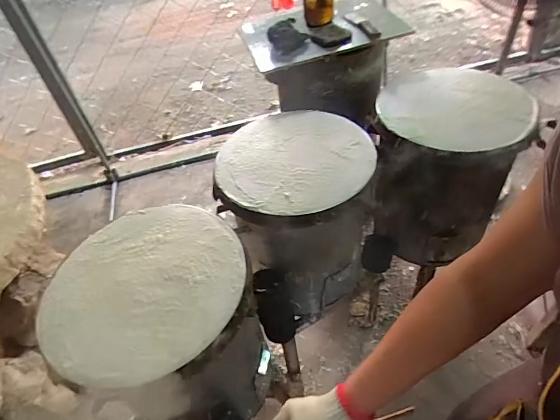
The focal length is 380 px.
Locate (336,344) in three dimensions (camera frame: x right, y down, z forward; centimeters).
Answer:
(22.0, 52.6, 150.1)

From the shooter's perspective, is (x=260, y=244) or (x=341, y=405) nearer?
(x=341, y=405)

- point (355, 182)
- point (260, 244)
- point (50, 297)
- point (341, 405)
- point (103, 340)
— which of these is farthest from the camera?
point (260, 244)

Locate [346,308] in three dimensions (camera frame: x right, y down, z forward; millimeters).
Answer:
(271, 402, 1569)

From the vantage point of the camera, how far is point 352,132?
3.327 ft

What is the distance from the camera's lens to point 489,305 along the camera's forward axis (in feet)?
1.380

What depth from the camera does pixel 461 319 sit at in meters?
0.431

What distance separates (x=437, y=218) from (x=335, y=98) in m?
0.507

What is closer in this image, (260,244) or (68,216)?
(260,244)

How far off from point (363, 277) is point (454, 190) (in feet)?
1.310

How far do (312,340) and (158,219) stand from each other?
2.928ft

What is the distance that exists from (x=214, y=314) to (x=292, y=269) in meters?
0.343

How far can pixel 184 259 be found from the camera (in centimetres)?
76.6

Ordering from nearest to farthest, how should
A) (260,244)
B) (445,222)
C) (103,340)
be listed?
(103,340), (260,244), (445,222)

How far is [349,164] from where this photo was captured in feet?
3.049

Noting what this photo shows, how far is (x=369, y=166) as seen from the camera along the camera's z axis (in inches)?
36.01

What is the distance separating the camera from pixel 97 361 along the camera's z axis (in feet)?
2.096

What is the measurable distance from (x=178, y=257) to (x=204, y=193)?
137.5 cm

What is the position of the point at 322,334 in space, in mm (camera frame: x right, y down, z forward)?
(168, 491, 1514)

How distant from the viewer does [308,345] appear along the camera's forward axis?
1480 mm

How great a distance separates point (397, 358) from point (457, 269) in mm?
126

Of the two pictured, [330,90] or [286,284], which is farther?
[330,90]

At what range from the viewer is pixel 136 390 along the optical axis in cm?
61.0
